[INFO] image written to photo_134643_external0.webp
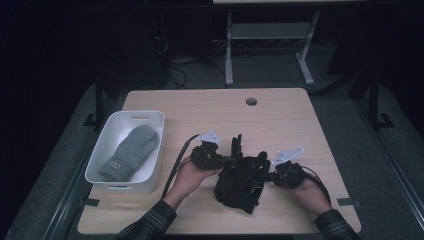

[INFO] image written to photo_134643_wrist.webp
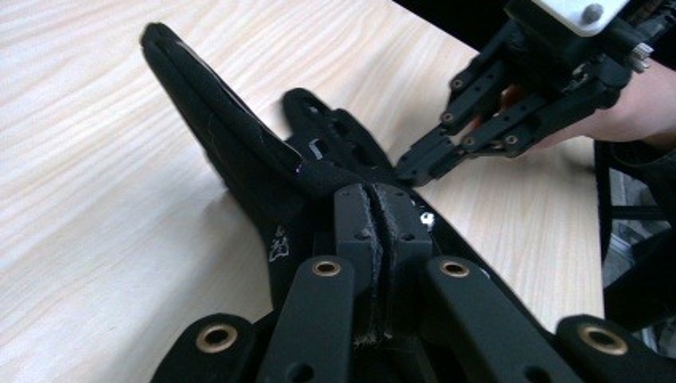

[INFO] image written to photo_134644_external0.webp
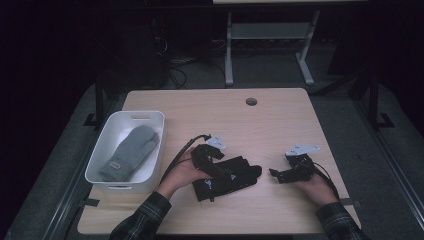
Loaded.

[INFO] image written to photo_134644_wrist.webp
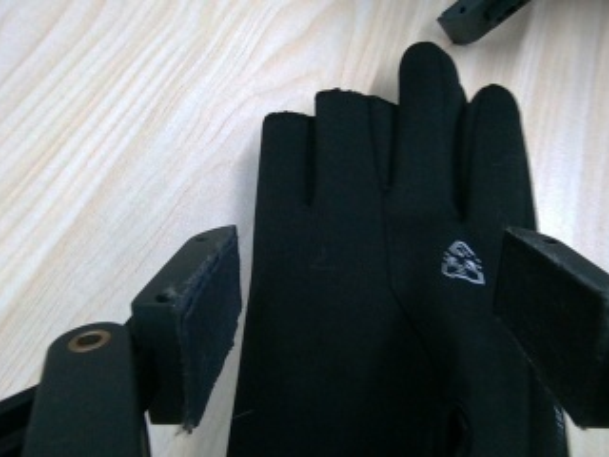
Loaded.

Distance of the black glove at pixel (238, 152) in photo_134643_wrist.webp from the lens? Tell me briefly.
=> About 12.1 cm.
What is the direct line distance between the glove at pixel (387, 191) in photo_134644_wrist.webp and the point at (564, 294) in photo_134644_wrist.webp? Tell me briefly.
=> It's about 7.5 cm.
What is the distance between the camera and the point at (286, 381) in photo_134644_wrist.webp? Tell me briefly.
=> It's roughly 11.5 cm from the lens.
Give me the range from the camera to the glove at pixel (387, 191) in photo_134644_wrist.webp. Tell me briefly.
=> Looks like 14.1 cm.
